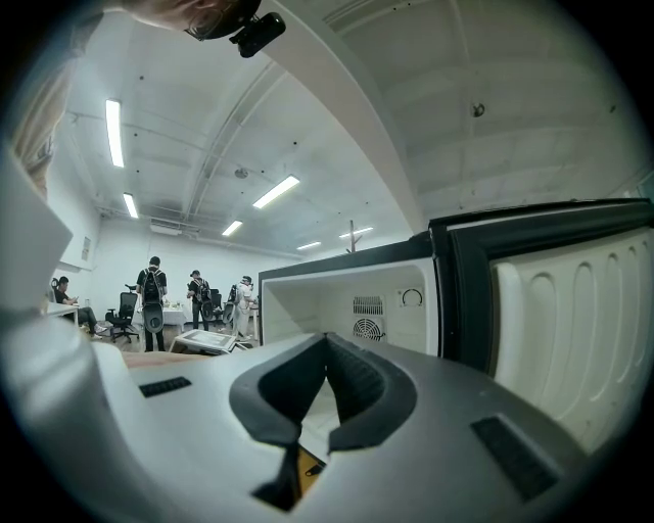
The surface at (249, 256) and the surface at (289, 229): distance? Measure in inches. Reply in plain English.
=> The distance from the surface at (249, 256) to the surface at (289, 229) is 70.2 inches.
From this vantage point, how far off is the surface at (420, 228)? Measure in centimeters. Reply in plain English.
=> The depth of the surface at (420, 228) is 271.4 centimeters.
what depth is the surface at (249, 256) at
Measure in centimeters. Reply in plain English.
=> The distance from the camera to the surface at (249, 256) is 530.1 centimeters.
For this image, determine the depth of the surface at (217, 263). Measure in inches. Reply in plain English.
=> Seen from the camera, the surface at (217, 263) lies at a depth of 177.5 inches.
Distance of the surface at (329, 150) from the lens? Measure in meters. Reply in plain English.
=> The distance between the lens and the surface at (329, 150) is 2.478 meters.
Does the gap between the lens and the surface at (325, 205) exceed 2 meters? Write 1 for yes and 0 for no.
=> 1
